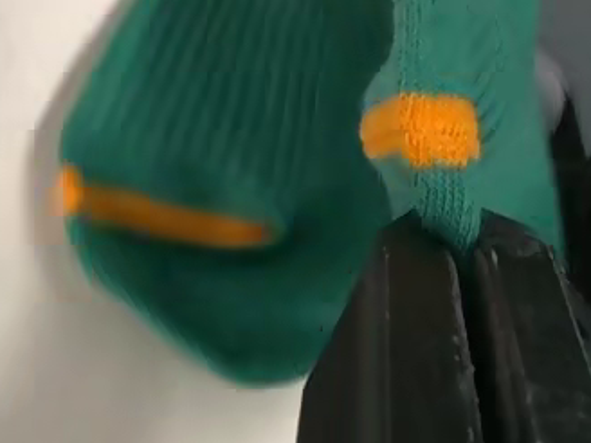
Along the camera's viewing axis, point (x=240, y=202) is 0.138 meters out.
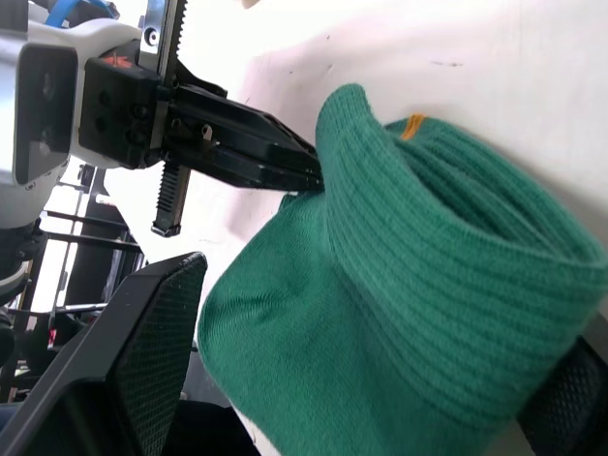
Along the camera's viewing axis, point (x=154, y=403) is 0.069 meters out.
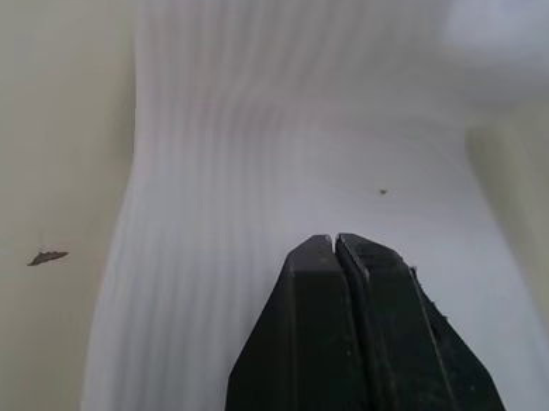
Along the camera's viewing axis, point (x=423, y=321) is 0.065 meters out.
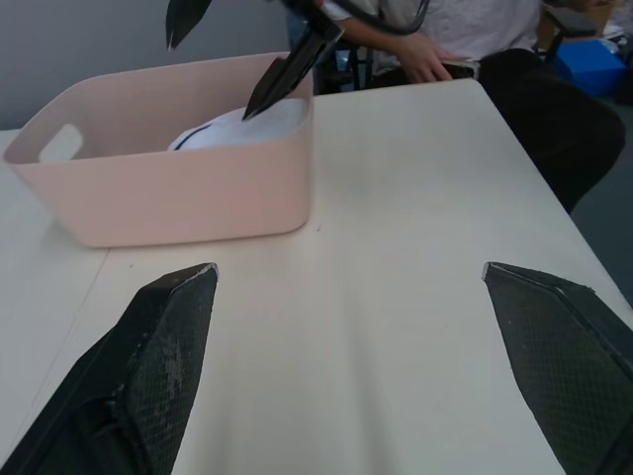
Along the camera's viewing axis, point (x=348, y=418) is 0.225 meters out.
